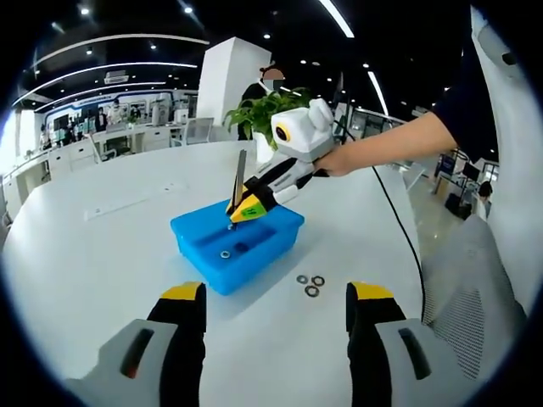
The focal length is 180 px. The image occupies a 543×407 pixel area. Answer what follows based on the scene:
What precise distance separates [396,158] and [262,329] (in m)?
0.297

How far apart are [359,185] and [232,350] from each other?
72.3 cm

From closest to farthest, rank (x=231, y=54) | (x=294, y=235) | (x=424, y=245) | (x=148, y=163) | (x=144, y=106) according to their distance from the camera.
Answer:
(x=294, y=235) < (x=148, y=163) < (x=424, y=245) < (x=231, y=54) < (x=144, y=106)

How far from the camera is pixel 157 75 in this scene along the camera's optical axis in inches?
135.76

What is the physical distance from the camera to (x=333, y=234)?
1.114ft

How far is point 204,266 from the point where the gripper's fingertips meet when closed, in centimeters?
10.0

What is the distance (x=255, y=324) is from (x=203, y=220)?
6.73 inches

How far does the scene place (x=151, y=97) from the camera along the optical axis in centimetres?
381.9

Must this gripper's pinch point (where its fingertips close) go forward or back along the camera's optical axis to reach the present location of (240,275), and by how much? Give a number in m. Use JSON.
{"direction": "forward", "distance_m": 0.079}

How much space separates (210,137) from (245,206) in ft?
8.678

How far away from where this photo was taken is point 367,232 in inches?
14.17

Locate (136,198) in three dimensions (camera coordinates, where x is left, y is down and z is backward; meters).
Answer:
(0.337, -0.014, -0.341)

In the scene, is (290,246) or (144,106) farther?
(144,106)

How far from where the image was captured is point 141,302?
0.470 feet

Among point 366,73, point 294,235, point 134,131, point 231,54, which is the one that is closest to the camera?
point 294,235

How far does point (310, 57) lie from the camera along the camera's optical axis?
9.667ft

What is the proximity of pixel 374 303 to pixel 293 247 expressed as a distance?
0.710 feet

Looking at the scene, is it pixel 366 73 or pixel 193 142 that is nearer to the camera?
pixel 193 142

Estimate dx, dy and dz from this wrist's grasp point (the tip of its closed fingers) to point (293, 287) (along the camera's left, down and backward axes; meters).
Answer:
(-0.020, 0.050, -0.100)

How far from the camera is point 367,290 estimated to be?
0.089 meters

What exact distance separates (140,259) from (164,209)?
0.149 meters

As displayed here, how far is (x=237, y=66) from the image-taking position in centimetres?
251.4

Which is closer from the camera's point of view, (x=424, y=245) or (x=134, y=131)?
(x=424, y=245)

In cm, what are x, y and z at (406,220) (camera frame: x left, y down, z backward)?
(-41.0, 5.1, -44.5)

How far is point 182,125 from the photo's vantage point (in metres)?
2.398

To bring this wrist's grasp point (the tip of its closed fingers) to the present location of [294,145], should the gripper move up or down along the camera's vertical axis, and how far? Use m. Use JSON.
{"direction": "up", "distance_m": 0.137}

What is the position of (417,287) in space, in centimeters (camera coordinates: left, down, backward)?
(-24.7, 14.4, -21.3)
